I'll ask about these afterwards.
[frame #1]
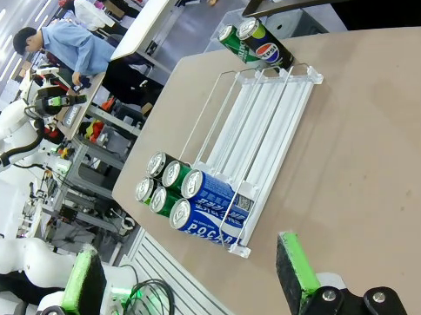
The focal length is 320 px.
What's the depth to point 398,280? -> 339 mm.
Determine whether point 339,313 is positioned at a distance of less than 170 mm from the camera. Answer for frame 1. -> Yes.
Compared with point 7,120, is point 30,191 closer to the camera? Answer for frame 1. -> No.
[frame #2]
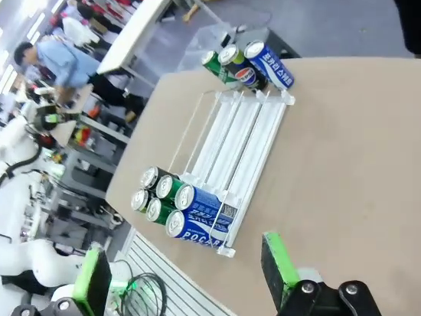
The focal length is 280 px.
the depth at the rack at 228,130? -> 718 mm.
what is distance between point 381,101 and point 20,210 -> 2750 mm.
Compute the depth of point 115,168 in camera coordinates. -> 2685 mm.
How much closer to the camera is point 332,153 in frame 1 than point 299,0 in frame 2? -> 1666 mm.
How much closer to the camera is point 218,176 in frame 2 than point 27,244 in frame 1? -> 167 mm.
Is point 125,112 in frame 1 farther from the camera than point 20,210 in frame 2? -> Yes.
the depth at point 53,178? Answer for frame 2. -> 2328 mm.
